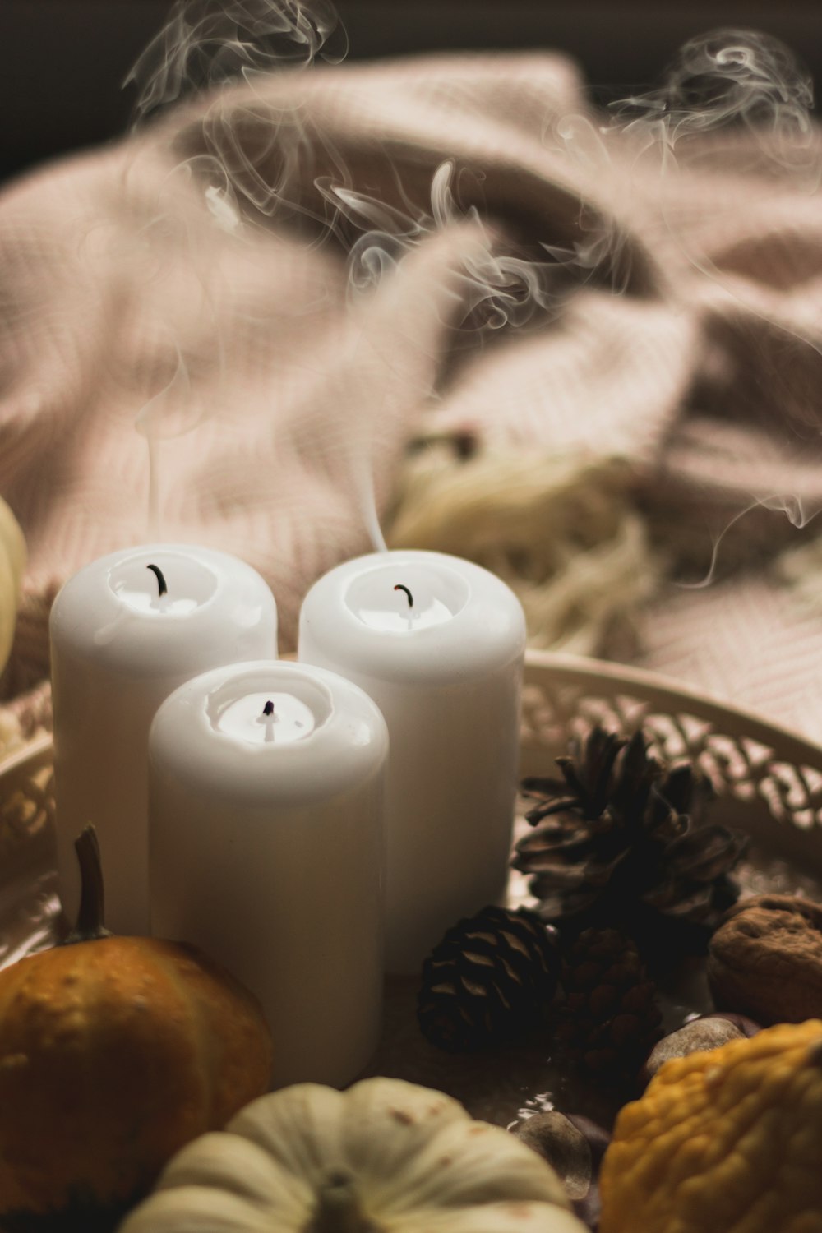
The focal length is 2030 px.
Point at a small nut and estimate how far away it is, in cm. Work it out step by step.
Position in the image: (691, 1042)
Edge pixels: (642, 1069), (735, 1023)
Size in the image = sqrt((735 - 642)**2 + (1069 - 1023)**2) = 104 px
Actual size ~ 2.5 cm
Depth = focal length * actual size / size in the image = 2030 * 2.5 / 104 = 48.8 cm
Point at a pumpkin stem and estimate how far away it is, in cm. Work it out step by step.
Position in the image: (89, 890)
Edge pixels: (89, 823), (89, 941)
Size in the image = 941 - 823 = 118 px
Actual size ~ 2.7 cm
Depth = focal length * actual size / size in the image = 2030 * 2.7 / 118 = 46.4 cm
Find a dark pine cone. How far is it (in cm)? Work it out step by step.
Position in the image: (629, 845)
Edge pixels: (525, 781), (722, 912)
Size in the image = sqrt((722 - 525)**2 + (912 - 781)**2) = 237 px
Actual size ~ 6.4 cm
Depth = focal length * actual size / size in the image = 2030 * 6.4 / 237 = 54.8 cm
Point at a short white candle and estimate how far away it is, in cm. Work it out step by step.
Position in the image: (279, 851)
Edge pixels: (238, 666), (323, 1080)
Size in the image = sqrt((323 - 238)**2 + (1080 - 666)**2) = 423 px
Actual size ~ 10.1 cm
Depth = focal length * actual size / size in the image = 2030 * 10.1 / 423 = 48.5 cm
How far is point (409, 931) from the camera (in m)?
0.551
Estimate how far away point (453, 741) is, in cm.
53.0
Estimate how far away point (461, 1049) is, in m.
0.518
